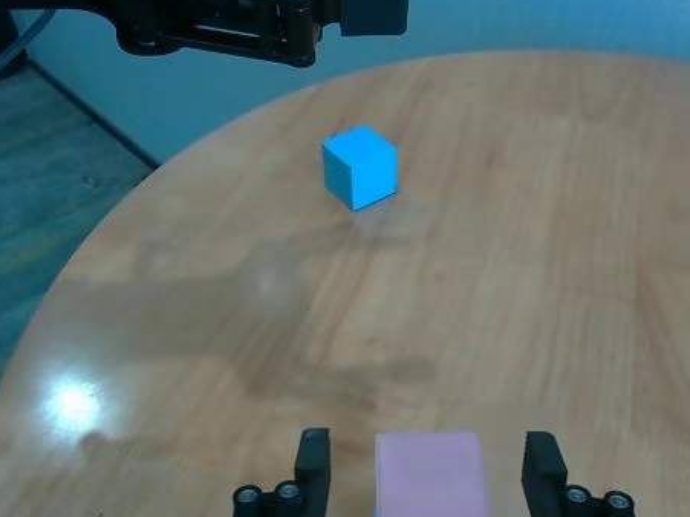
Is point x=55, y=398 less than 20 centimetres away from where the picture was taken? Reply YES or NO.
NO
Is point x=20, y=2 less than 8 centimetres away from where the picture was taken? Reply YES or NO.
NO
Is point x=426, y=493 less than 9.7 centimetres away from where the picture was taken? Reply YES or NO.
NO
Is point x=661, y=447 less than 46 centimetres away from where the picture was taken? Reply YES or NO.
YES
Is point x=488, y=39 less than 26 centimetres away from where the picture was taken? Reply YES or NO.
NO
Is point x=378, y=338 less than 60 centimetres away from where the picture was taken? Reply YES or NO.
YES
